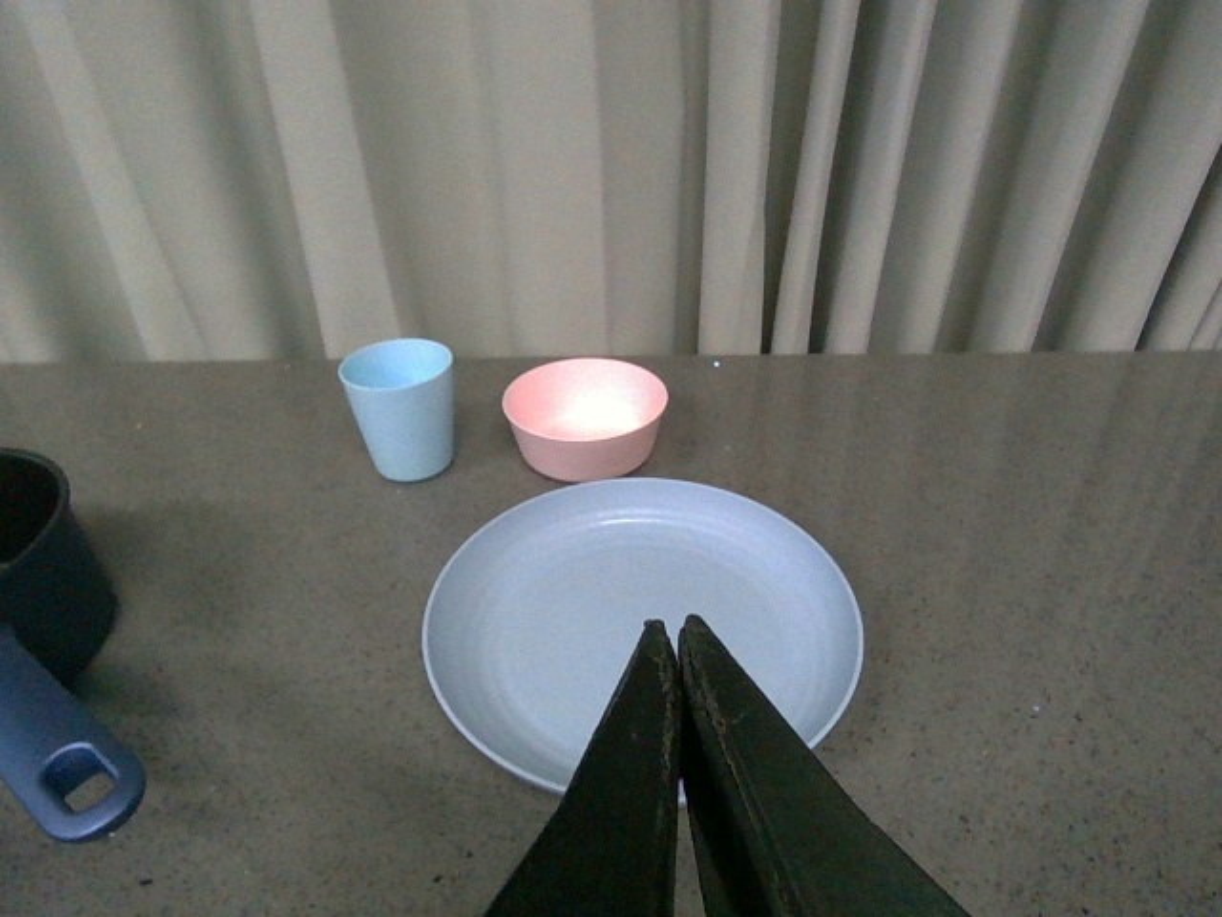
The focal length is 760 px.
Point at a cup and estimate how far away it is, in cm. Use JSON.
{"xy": [392, 415], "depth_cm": 50.4}
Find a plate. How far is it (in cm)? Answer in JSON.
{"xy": [541, 606], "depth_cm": 43.2}
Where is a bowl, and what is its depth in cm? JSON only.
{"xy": [583, 415], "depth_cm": 60.0}
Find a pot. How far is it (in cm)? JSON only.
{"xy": [69, 772], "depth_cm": 25.8}
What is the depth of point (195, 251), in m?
0.663
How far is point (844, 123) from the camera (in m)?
0.609
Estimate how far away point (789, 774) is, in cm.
7.0
